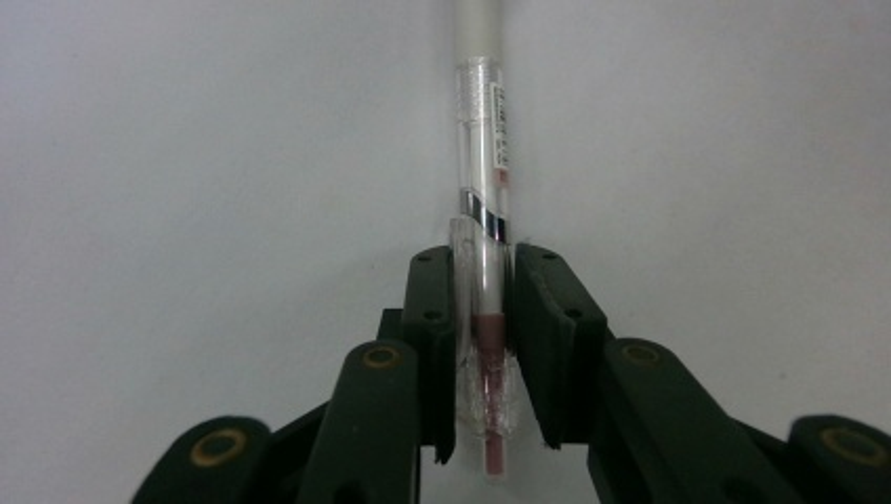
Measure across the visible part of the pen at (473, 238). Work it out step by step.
True size ≈ 1.1 cm
Edge pixels: (452, 239), (507, 238)
Size in the image = √((507 − 452)² + (239 − 238)²) = 55 px
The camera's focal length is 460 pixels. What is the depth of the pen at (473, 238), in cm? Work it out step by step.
Distance = focal length × true size ÷ size in the image = 460 × 1.1 ÷ 55 = 9.2 cm
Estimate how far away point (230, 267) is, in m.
0.113
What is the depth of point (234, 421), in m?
0.060
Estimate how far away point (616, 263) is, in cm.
11.3
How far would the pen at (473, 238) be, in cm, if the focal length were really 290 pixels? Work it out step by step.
Distance = focal length × true size ÷ size in the image = 290 × 1.1 ÷ 55 = 5.8 cm
